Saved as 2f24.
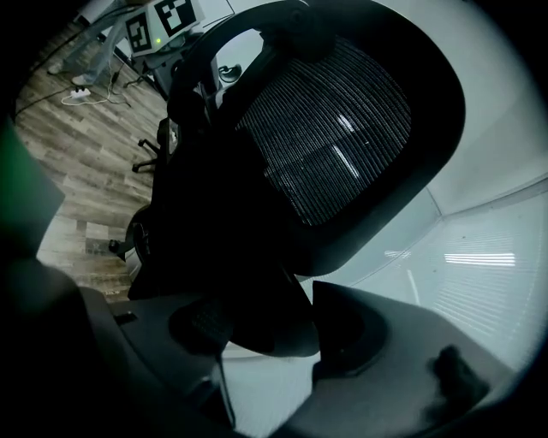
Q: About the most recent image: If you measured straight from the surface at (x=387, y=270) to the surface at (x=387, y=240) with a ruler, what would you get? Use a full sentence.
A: The Euclidean distance from the surface at (x=387, y=270) to the surface at (x=387, y=240) measures 25.9 cm.
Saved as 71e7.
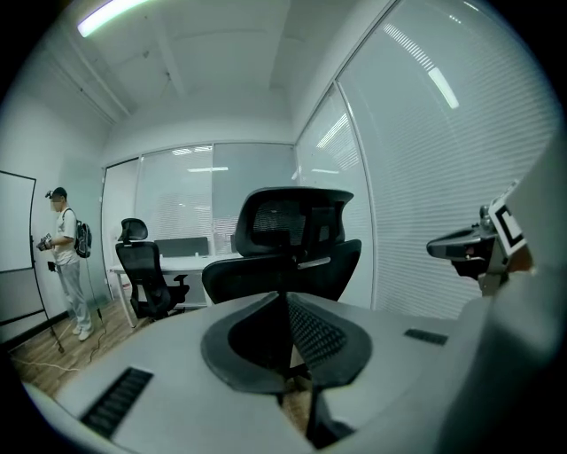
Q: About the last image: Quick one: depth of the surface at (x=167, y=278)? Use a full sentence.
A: Seen from the camera, the surface at (x=167, y=278) lies at a depth of 144.4 cm.
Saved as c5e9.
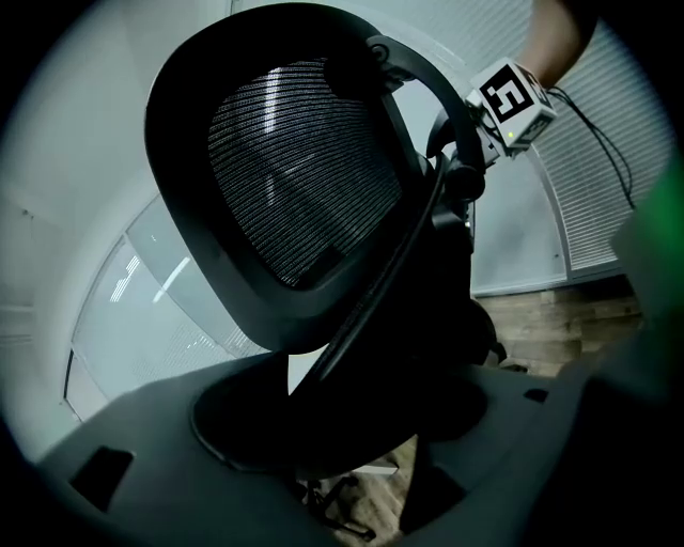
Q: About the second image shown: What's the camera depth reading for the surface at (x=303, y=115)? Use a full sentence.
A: The photo places the surface at (x=303, y=115) at a depth of 159.6 cm.
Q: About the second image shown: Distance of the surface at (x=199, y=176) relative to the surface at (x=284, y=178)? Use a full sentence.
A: The real-world distance between the surface at (x=284, y=178) and the surface at (x=199, y=176) is approximately 125.5 cm.
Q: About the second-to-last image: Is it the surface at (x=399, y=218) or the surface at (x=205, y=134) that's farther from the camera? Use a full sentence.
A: Depth comparison of the surface at (x=399, y=218) and the surface at (x=205, y=134): the farther is the surface at (x=205, y=134).
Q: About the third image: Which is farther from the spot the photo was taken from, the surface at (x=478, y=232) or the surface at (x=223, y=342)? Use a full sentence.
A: Comparing how far the surface at (x=478, y=232) and the surface at (x=223, y=342) are from the camera, the farther is the surface at (x=223, y=342).
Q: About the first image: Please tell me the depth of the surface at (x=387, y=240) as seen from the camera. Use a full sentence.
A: The surface at (x=387, y=240) lies at roughly 92.3 cm from the camera.
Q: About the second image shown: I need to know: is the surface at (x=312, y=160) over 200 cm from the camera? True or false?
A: False
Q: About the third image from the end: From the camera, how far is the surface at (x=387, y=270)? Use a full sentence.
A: The z-distance from the camera to the surface at (x=387, y=270) is 84.2 cm.
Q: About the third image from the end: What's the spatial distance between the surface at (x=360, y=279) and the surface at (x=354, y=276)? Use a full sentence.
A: The straight-line distance between the surface at (x=360, y=279) and the surface at (x=354, y=276) is 5.7 cm.
